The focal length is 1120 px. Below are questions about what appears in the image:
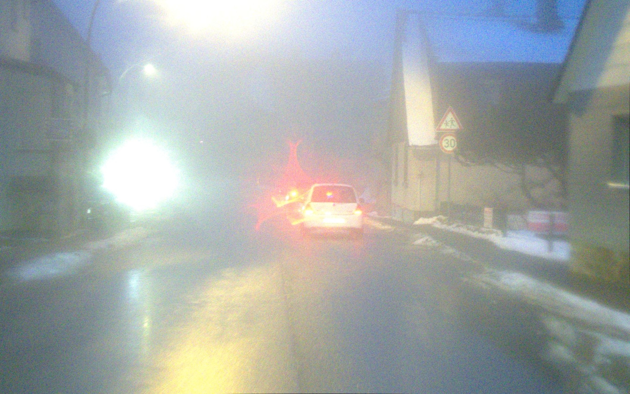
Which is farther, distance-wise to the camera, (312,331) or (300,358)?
(312,331)

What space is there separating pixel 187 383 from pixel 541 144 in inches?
863

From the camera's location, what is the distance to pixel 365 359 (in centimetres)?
948

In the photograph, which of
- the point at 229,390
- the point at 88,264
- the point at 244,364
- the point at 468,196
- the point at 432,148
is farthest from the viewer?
the point at 468,196

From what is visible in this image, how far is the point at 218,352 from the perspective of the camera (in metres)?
9.70

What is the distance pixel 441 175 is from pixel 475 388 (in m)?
28.1

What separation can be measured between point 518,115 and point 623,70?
1441 centimetres

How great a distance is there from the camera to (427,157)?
3621cm

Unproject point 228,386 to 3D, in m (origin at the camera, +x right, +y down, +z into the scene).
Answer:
(-0.61, 1.38, 8.10)

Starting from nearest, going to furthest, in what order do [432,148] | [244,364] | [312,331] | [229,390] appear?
[229,390] < [244,364] < [312,331] < [432,148]

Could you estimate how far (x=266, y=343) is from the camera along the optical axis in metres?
10.3

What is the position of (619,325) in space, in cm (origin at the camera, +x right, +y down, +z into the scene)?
(325, 140, 1196)

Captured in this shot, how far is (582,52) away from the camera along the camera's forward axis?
16238 mm

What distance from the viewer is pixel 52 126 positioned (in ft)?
81.1

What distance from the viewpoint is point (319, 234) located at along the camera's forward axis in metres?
28.5

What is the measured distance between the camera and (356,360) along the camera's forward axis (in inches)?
374

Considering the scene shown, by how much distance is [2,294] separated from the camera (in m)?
14.4

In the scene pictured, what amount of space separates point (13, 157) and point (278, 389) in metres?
19.4

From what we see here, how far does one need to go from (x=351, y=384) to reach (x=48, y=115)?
58.3 ft

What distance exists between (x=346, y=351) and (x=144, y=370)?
2.00m

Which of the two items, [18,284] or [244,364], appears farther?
[18,284]

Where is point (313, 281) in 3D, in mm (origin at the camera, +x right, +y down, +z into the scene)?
(6, 1282, 16408)

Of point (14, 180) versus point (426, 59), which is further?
point (426, 59)
